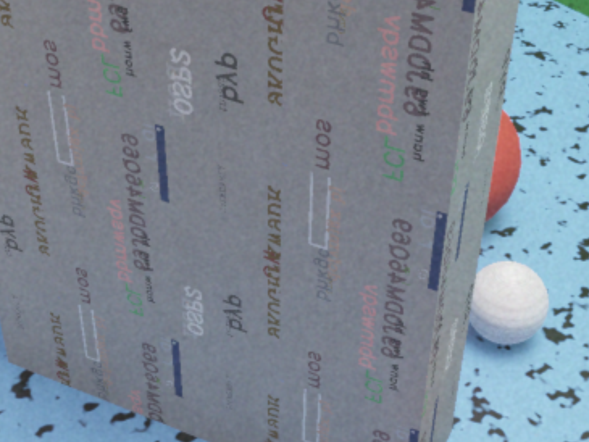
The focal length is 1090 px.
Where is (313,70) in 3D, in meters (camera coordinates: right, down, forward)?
(0.006, -0.047, 0.336)

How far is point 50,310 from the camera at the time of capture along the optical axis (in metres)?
0.474

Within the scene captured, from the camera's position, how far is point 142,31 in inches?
14.15

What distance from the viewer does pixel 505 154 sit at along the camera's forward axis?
55.3 centimetres

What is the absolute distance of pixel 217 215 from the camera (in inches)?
15.48

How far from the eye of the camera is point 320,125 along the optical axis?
348 mm

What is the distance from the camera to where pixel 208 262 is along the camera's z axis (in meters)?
0.410

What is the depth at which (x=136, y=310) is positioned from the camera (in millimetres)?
447

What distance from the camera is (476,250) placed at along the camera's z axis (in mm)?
409

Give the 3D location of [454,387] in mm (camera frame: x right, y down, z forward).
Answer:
(67, 70, 454)

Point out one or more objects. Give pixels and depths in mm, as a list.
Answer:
- ball (509, 302): 500 mm
